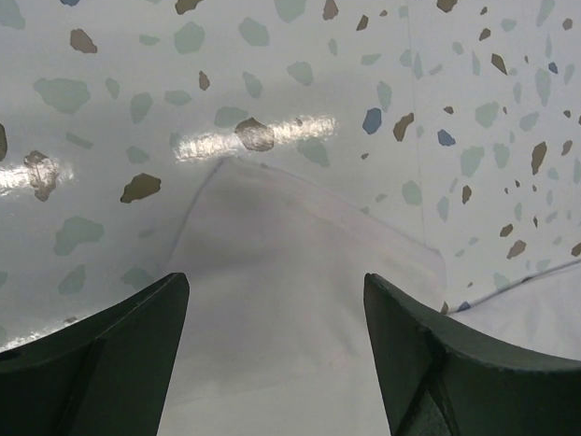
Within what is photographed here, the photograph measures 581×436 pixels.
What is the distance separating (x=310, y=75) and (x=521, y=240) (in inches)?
8.18

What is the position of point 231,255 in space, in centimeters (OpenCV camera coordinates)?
(-3.1, 2.0, 19.3)

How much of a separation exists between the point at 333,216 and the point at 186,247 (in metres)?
0.083

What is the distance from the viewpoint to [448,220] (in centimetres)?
24.5

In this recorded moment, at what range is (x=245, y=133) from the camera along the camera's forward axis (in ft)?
0.609

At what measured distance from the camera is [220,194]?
0.610 ft

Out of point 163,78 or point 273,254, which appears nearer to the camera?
point 163,78

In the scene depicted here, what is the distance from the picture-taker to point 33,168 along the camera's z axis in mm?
155

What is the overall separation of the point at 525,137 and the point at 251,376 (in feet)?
0.815

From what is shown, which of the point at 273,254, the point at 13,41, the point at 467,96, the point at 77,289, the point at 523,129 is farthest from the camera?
the point at 523,129

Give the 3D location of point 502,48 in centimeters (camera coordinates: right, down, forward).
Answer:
(14.0, -11.3, 23.8)

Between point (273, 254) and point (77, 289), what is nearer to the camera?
point (77, 289)

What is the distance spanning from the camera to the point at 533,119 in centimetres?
25.9

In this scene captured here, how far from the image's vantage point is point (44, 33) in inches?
5.87

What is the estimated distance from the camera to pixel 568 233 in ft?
0.966

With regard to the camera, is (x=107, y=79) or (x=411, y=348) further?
(x=107, y=79)

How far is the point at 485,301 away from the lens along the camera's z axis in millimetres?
270

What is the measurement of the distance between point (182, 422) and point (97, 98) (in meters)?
0.171

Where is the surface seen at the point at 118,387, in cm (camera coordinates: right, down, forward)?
(-4.2, 4.1, 8.8)

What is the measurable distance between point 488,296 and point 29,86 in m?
0.307

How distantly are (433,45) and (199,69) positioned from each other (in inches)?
5.59

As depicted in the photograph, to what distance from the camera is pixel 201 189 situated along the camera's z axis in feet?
0.597

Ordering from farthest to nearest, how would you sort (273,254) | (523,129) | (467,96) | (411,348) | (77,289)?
(523,129) → (467,96) → (273,254) → (77,289) → (411,348)
